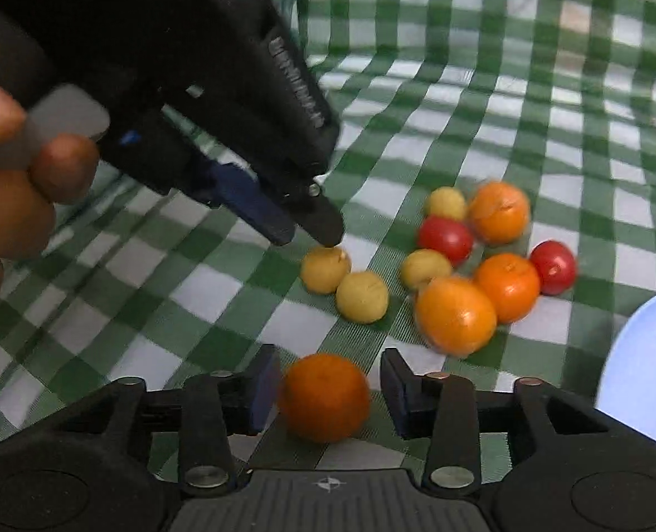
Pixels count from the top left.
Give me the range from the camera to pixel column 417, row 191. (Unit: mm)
approx. 286 mm
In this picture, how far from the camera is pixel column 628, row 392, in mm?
approx. 162 mm
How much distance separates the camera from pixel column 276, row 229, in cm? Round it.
approx. 20 cm
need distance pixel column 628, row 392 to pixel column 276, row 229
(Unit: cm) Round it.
approx. 20 cm
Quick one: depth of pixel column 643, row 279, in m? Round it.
approx. 0.21 m
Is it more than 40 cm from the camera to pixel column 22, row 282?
no
